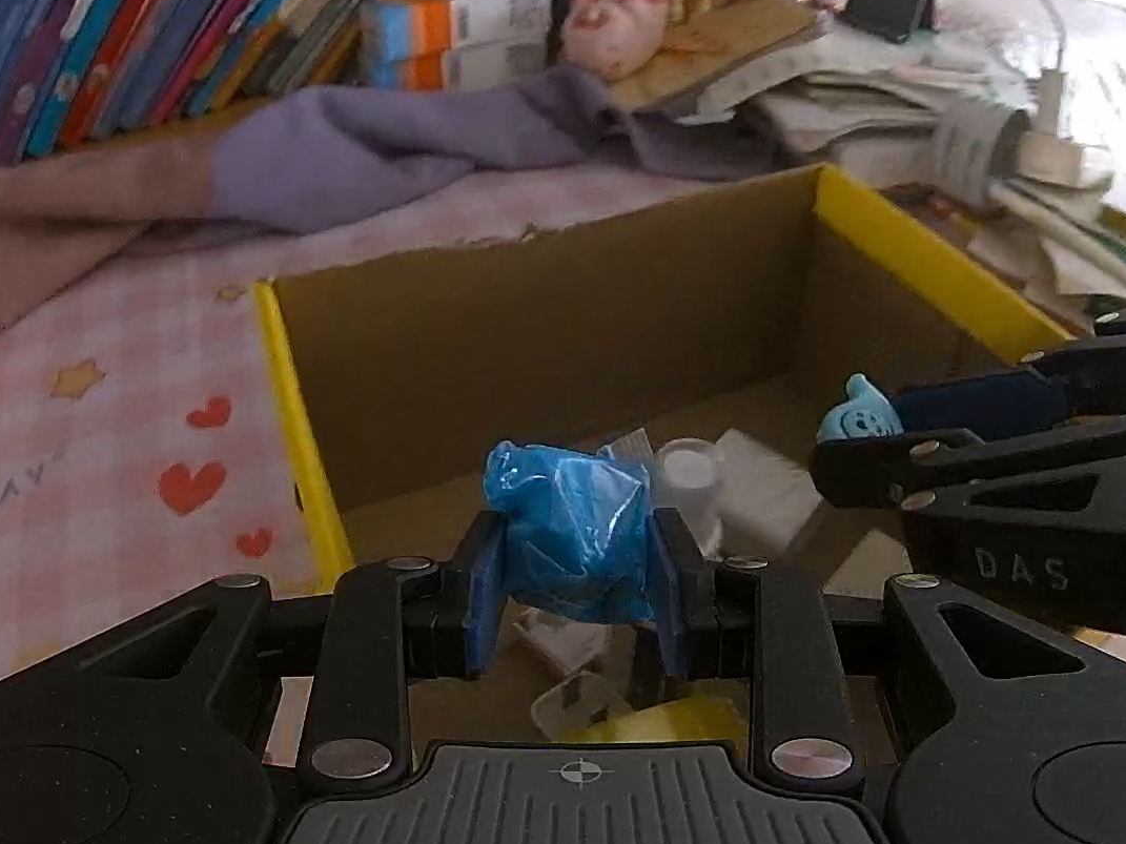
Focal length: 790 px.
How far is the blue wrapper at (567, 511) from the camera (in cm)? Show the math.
True span ~ 3.0 cm
Opposite edges: (566, 450), (569, 618)
Apparent span = sqrt((569 - 566)**2 + (618 - 450)**2) = 168 px
Depth = focal length * true span / apparent span = 790 * 3.0 / 168 = 14.1 cm
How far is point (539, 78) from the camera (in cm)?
60.5
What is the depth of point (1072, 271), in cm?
41.8
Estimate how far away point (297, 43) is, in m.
0.589
